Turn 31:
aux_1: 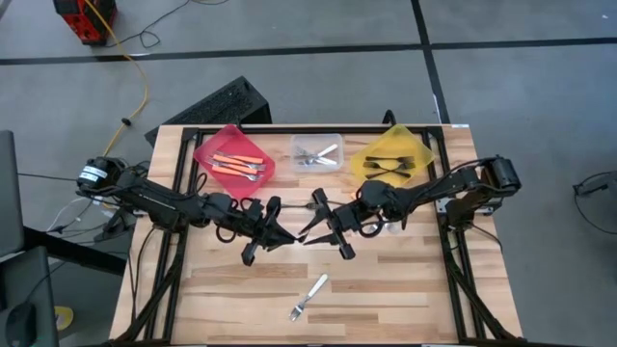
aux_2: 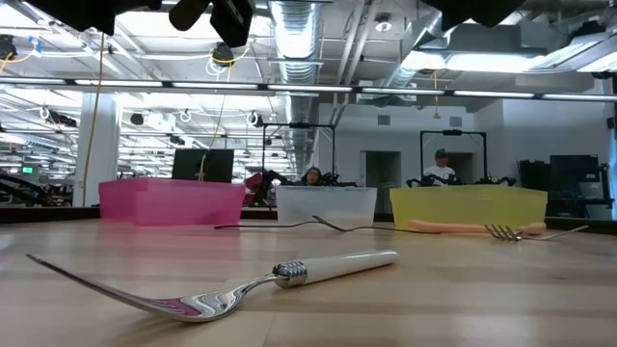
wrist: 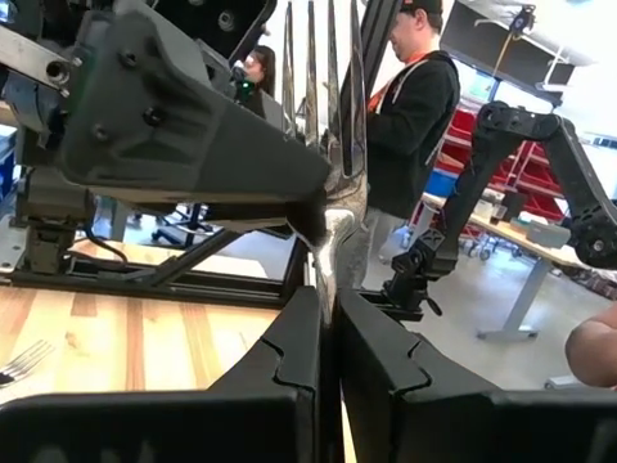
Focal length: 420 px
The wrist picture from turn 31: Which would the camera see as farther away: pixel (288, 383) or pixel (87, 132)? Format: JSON {"answer": "pixel (87, 132)"}
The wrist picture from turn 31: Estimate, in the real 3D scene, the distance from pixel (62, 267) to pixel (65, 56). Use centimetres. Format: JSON {"answer_cm": 50.8}
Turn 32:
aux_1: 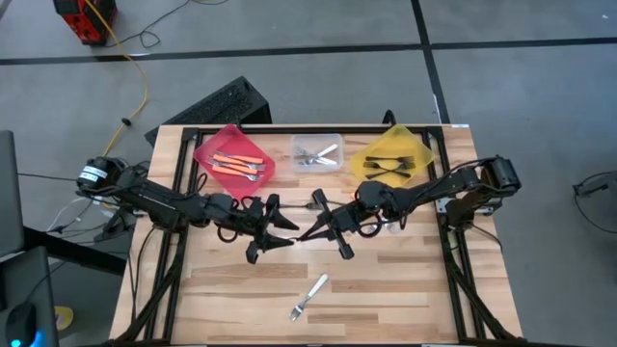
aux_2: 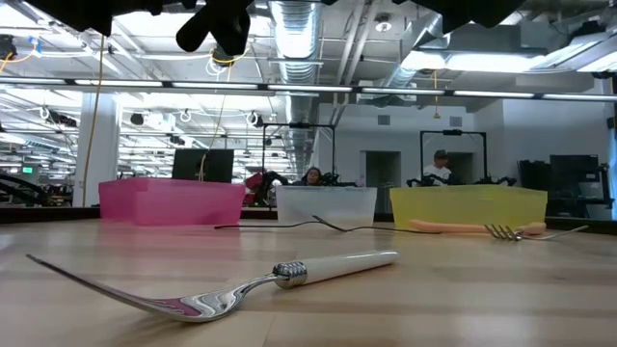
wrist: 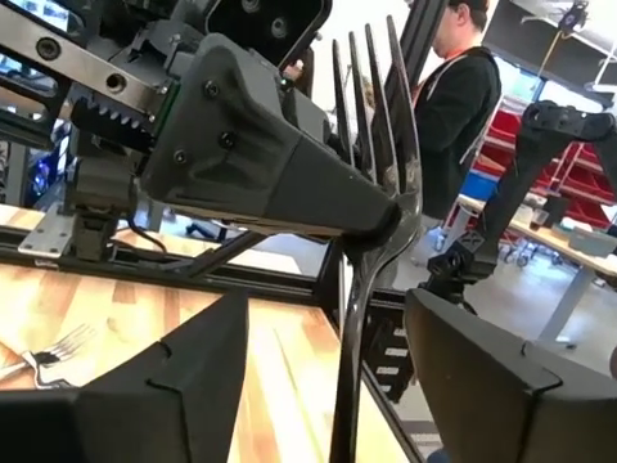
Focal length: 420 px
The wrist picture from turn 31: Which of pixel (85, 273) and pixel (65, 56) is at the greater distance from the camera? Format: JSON {"answer": "pixel (85, 273)"}
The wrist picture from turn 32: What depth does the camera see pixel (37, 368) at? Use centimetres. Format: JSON {"answer_cm": 37.6}
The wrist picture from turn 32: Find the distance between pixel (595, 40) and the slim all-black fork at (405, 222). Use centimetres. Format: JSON {"answer_cm": 576.6}
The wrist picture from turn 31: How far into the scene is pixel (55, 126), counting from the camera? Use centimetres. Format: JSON {"answer_cm": 11.4}
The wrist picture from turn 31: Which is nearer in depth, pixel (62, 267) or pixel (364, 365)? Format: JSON {"answer": "pixel (364, 365)"}
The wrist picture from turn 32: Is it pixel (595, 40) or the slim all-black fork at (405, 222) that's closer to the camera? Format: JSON {"answer": "slim all-black fork at (405, 222)"}
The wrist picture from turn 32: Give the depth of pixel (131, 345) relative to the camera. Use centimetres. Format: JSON {"answer_cm": 45.3}
